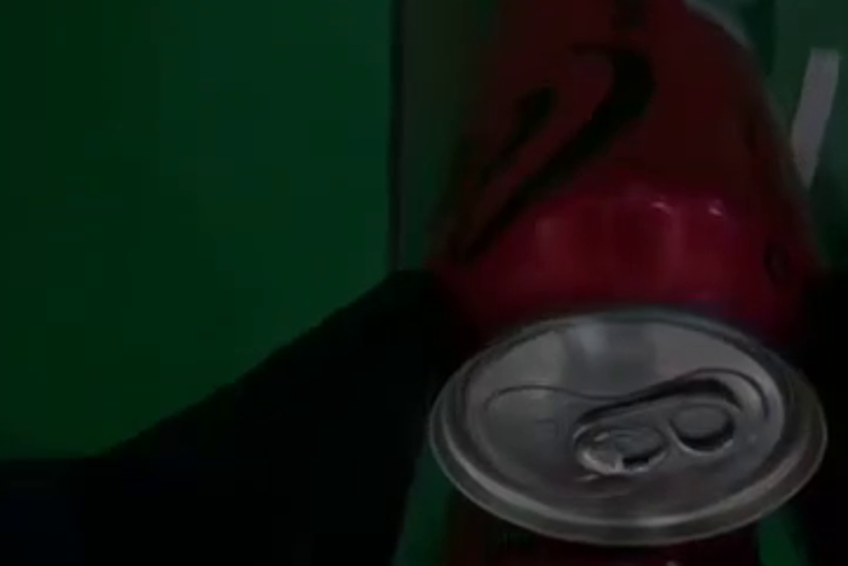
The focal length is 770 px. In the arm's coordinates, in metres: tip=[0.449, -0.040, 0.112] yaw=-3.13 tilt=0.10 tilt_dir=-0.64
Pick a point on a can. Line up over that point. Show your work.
Can: at (633, 433)
Where the gripper would land: (613, 303)
Gap right in the picture: about 0.003 m
Gap up in the picture: about -0.012 m
Picture right, in the arm's axes = (cos(yaw), sin(yaw)) = (cos(-3.13), sin(-3.13)) = (-1.000, -0.012)
Picture up, in the arm's axes = (-sin(yaw), cos(yaw)) = (0.012, -1.000)
Move = gap right * picture right + gap up * picture up = 0.003 * (-1.000, -0.012) + (-0.012) * (0.012, -1.000) = (-0.003, 0.012) m
New position = tip + move = (0.449, -0.040) + (-0.003, 0.012) = (0.446, -0.028) m
Distance to move = sqrt((-0.003)^2 + 0.012^2) = 0.012 m
Lined up before moving (within 0.02 m)? 0.012 < 0.02, so yes
